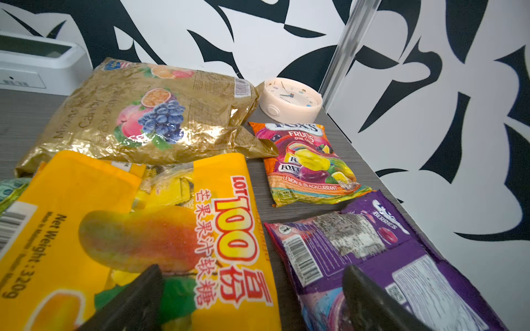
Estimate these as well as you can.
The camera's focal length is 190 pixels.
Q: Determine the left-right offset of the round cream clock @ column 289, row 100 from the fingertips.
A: Around 6.1 cm to the right.
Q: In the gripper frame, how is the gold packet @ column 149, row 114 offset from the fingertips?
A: You'd move 11.0 cm to the left, 4.8 cm up and 12.7 cm forward.
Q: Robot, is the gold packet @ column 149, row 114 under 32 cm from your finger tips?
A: Yes
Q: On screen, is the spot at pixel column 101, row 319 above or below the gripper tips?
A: In the image, the spot at pixel column 101, row 319 is below the gripper tips.
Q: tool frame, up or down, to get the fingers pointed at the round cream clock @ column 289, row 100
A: It's up in the gripper's frame.
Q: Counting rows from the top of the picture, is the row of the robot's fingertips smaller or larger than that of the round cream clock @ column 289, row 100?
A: The row number is larger for the robot's fingertips.
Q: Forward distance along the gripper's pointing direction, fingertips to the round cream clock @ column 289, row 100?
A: About 30.9 cm, forward only.
